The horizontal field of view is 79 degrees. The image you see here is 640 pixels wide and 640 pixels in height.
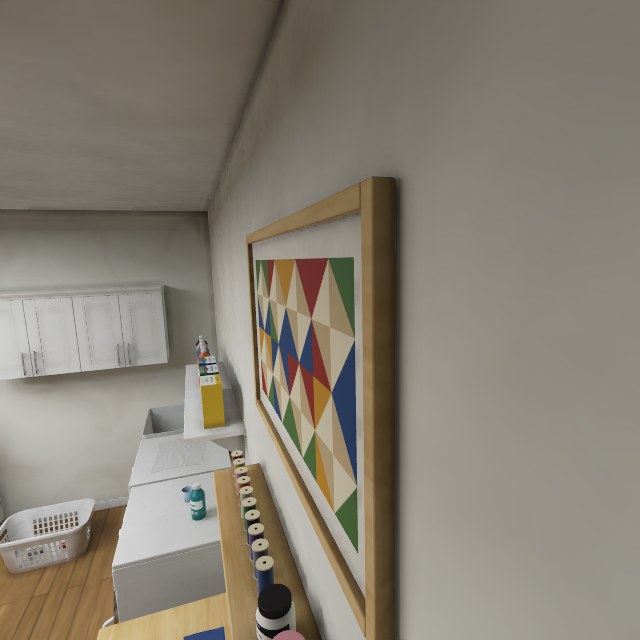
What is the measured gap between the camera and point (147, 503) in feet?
6.593

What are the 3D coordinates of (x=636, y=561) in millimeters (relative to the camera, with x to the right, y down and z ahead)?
(143, 109, 175)

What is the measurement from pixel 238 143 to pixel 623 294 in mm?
1285

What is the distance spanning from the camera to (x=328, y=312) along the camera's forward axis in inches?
20.11

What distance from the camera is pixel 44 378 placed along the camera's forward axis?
3.064 m

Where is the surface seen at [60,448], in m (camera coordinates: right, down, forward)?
(-2.124, 1.052, 3.171)

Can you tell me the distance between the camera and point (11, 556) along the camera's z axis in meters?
2.615

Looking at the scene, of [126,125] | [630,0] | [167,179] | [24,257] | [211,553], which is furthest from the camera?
[24,257]

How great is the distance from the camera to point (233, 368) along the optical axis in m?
2.070

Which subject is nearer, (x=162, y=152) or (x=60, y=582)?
(x=162, y=152)

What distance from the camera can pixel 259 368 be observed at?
112.1 cm

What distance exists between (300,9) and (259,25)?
7.17 inches

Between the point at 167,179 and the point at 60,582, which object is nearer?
the point at 167,179

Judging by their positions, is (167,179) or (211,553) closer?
(211,553)

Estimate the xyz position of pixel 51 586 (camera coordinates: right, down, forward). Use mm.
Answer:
(-1766, 1753, 2548)

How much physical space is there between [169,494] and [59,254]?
2.076m

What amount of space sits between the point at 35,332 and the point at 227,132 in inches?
92.75

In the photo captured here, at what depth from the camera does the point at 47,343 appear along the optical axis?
2.782m

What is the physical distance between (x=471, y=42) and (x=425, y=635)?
1.587 feet

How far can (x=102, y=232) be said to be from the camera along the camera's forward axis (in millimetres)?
3050

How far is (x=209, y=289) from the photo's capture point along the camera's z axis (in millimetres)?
3368

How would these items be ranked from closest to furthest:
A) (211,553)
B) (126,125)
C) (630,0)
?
(630,0)
(126,125)
(211,553)

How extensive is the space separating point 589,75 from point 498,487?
23.6 centimetres
